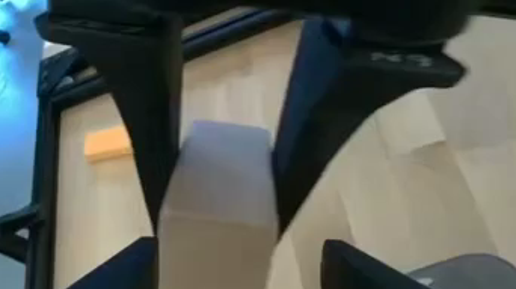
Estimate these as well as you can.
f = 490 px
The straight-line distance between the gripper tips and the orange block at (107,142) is 44.0 centimeters.
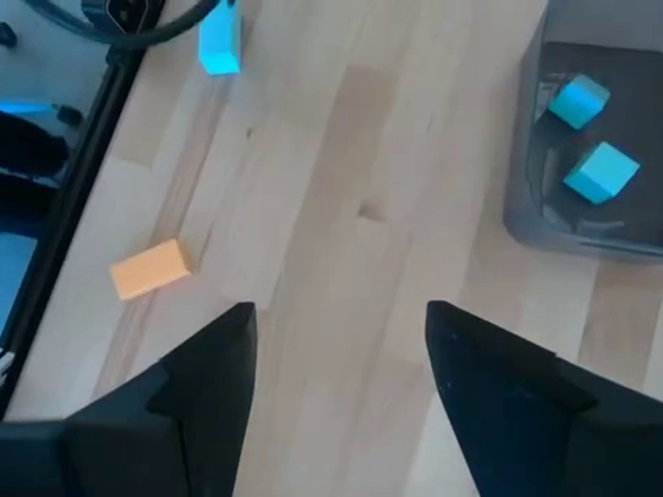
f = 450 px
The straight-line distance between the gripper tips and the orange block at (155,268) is 29.4 centimeters.
